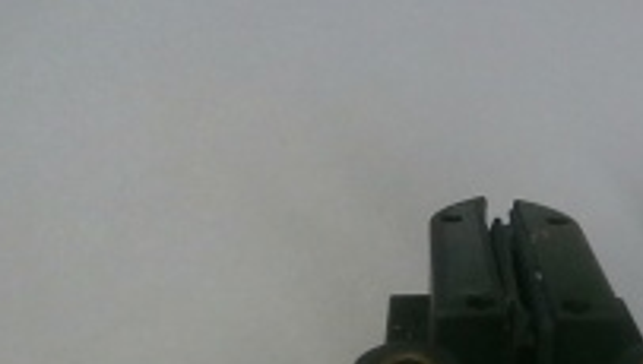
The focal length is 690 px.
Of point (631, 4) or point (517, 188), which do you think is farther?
point (631, 4)

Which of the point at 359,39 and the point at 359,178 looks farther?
the point at 359,39

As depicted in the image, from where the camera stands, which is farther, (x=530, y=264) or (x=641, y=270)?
(x=641, y=270)

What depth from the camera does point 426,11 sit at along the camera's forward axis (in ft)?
0.78

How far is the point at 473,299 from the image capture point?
7.9 cm

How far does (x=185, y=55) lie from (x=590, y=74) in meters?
0.13

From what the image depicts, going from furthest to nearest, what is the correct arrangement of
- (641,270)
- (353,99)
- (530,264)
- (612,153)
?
(353,99), (612,153), (641,270), (530,264)

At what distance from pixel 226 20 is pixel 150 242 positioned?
0.287 feet

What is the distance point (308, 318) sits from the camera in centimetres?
17.2

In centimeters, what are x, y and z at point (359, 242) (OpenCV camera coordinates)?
(1.1, 1.6, 18.4)

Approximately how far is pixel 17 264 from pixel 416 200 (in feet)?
0.35

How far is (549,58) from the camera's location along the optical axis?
219 mm

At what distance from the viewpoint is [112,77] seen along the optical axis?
0.23 meters

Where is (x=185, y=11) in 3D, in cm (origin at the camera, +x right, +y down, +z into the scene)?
(-4.4, -5.7, 24.6)

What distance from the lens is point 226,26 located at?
240mm

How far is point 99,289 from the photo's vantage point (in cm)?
18.3

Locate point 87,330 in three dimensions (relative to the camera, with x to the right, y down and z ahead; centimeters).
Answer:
(-5.6, 3.7, 17.7)

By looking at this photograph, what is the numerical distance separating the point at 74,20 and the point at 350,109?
10.1cm

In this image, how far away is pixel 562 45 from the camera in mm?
223

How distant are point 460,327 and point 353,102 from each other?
0.475 feet

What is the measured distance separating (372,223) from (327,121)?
0.128 ft

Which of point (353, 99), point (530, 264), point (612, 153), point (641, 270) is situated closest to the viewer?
point (530, 264)

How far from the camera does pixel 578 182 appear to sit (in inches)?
7.44
